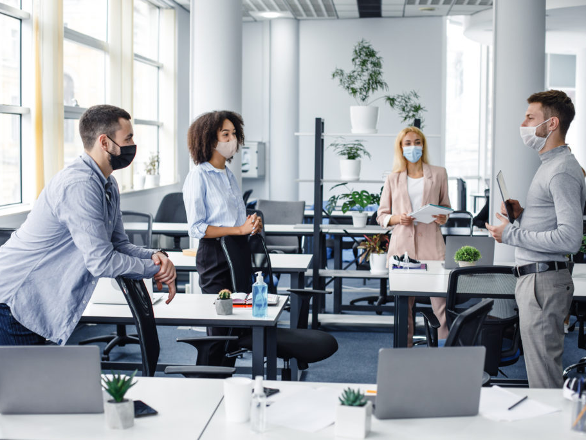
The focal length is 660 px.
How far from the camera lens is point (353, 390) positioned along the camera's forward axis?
184 centimetres

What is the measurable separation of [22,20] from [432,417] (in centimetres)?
511

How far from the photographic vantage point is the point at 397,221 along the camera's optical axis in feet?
14.6

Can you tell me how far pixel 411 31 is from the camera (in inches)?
417

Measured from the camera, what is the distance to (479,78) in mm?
11732

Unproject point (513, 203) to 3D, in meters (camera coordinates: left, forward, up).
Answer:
(-1.02, 3.04, 0.08)

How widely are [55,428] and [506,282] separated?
7.78 feet

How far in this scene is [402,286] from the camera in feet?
12.3

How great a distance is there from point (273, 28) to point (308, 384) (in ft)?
30.3

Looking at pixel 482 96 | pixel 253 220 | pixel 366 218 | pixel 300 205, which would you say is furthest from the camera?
pixel 482 96

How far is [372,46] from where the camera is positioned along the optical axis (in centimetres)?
1059

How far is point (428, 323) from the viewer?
11.4ft

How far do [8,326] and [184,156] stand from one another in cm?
747

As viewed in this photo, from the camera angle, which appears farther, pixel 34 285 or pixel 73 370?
pixel 34 285

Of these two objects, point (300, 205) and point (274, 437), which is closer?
point (274, 437)

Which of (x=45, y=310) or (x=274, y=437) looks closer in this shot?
(x=274, y=437)

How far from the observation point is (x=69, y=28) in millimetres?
6633

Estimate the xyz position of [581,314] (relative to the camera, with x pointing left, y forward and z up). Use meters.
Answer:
(-1.86, 4.23, -0.61)

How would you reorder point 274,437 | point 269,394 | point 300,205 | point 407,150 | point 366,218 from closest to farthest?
point 274,437 < point 269,394 < point 407,150 < point 366,218 < point 300,205

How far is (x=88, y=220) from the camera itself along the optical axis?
2.33 meters

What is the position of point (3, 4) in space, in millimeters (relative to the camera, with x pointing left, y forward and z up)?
(2282, 5200, 1694)

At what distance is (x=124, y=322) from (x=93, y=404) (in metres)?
1.31

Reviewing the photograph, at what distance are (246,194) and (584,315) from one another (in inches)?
202
